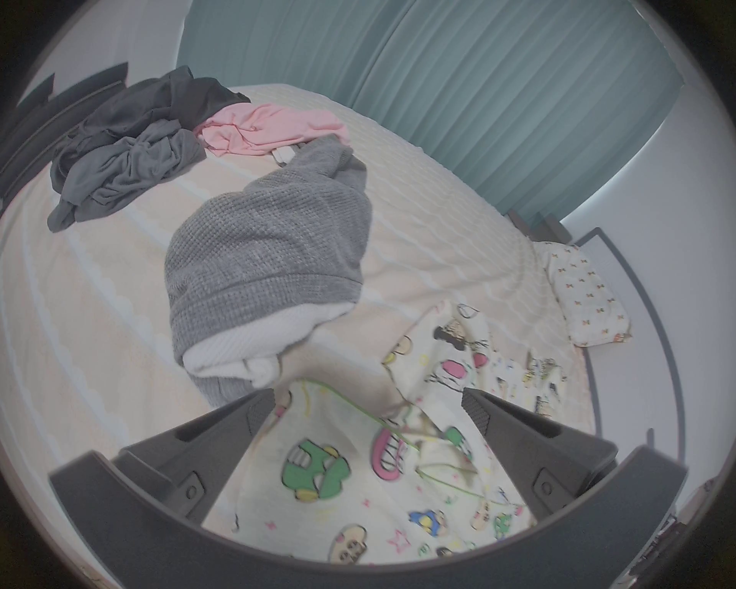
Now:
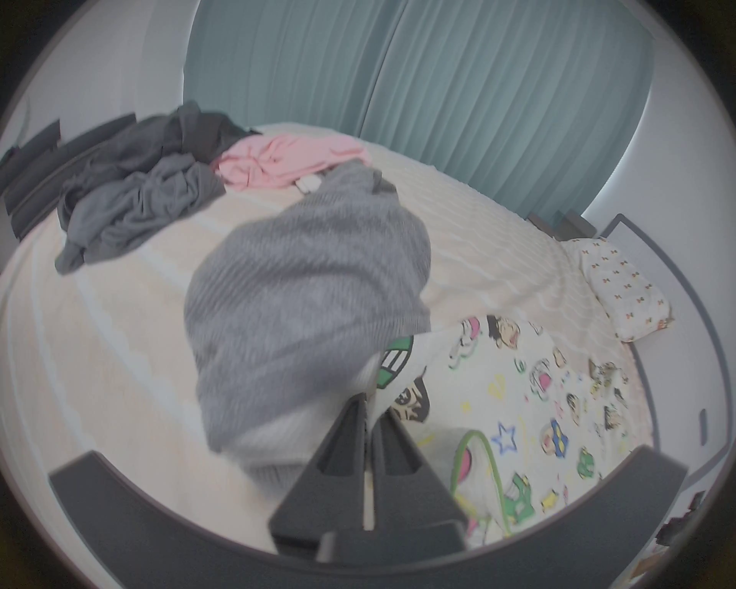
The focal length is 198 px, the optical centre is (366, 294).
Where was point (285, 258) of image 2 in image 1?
[238, 225]
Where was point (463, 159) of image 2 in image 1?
[453, 146]
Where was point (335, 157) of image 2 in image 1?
[312, 132]
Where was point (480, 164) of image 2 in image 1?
[469, 154]
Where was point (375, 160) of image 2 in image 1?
[358, 136]
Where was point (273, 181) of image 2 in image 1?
[252, 149]
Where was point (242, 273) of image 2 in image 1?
[208, 234]
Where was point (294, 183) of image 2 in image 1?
[271, 152]
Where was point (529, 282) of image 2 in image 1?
[481, 271]
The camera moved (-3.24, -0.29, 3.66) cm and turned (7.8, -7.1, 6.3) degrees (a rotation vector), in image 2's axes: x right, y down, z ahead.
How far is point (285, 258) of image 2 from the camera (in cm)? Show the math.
Match in image 1: (238, 225)
Lens distortion: too large to triangulate
Depth by eye ≈ 8.0 cm
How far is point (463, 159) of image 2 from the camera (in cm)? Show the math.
Match in image 1: (453, 146)
Lens distortion: too large to triangulate
Depth by eye ≈ 101.4 cm
